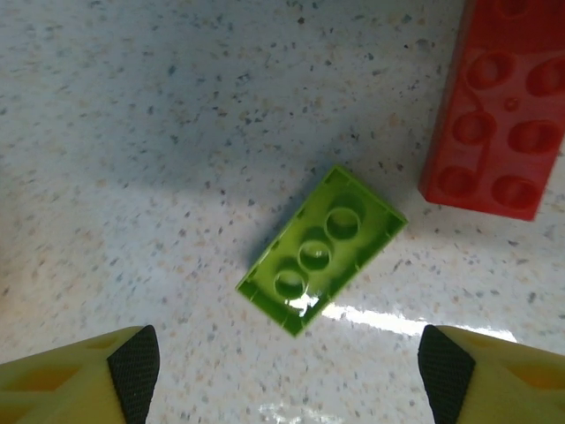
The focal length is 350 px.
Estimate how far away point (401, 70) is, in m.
0.117
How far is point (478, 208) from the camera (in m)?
0.104
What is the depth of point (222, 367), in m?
0.166
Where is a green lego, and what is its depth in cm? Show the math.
Pixel: (342, 225)
Edges: (286, 225), (351, 278)
Size in pixels = sqrt((351 - 286)^2 + (278 - 225)^2) = 84 px
Actual size ≈ 3.1 cm
Depth = focal length * actual size / size in pixels = 350 * 3.1 / 84 = 12.9 cm
